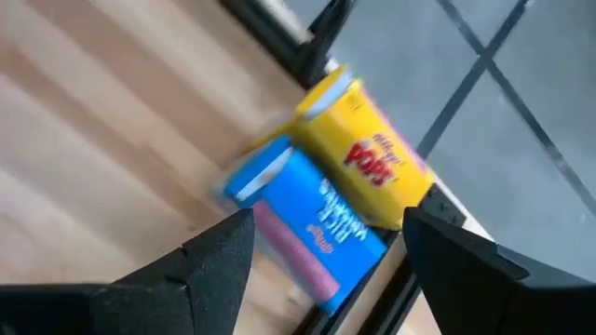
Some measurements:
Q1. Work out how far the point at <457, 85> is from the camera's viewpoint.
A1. 1424 millimeters

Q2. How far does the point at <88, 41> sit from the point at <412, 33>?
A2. 1388 millimeters

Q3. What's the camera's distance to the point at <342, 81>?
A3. 136 millimeters

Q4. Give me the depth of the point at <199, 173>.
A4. 229 millimeters

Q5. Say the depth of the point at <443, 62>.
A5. 1397 millimeters

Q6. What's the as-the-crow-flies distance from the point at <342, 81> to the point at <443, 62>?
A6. 1479 millimeters

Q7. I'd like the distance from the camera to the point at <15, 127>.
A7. 187 millimeters

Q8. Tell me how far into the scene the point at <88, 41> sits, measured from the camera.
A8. 203 millimeters

